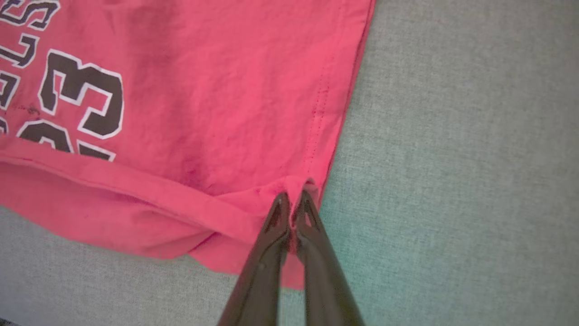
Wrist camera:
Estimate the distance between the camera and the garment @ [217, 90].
It's roughly 147 mm from the lens.
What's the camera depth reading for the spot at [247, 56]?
About 147 mm from the camera.
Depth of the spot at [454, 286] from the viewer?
141 mm, roughly.
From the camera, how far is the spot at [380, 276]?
The depth is 144 mm.
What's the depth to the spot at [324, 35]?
Approximately 145 mm.
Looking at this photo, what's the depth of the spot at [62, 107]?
About 152 mm from the camera.
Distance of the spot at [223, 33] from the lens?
147 mm or so.
